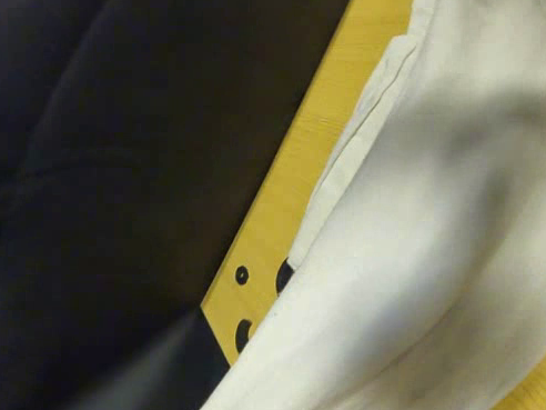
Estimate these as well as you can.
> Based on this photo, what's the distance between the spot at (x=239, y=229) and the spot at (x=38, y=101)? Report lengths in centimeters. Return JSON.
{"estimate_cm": 31.5}
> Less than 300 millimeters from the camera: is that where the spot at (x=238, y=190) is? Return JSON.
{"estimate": false}
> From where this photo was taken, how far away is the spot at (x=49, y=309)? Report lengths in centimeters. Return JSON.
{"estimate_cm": 30.0}
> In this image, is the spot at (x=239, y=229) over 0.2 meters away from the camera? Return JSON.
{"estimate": true}
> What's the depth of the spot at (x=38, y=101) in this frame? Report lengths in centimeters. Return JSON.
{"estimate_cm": 22.5}
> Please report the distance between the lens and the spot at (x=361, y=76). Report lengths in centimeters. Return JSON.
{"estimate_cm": 38.6}
